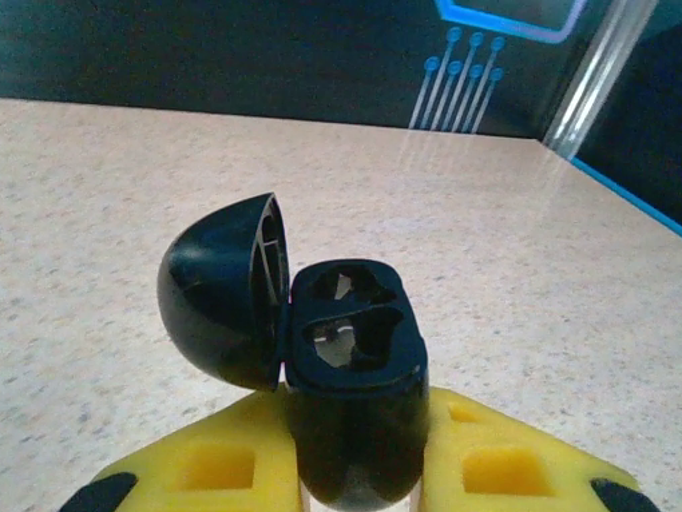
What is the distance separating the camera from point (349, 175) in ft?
1.657

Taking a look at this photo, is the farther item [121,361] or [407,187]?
[407,187]

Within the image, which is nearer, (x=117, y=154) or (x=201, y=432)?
(x=201, y=432)

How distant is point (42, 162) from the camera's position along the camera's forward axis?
0.386 metres

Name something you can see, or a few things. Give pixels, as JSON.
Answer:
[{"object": "black charging case", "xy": [355, 364]}]

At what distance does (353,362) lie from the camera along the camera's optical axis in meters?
0.078

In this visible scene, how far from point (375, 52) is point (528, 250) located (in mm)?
285

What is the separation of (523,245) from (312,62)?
0.294 m

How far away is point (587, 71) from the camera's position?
0.726 m

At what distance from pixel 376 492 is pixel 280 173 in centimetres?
42.0

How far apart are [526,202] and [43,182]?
461 millimetres

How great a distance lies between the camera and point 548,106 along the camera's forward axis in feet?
2.496

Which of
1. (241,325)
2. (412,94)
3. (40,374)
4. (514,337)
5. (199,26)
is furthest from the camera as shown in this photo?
(412,94)

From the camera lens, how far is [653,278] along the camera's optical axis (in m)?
0.496

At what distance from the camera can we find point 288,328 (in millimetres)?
79

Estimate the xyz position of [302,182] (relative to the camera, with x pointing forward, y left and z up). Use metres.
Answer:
(0.468, 0.034, 0.067)

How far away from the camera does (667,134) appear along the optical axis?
67.1 centimetres

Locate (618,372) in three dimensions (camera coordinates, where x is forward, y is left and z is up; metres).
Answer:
(0.360, -0.194, -0.081)
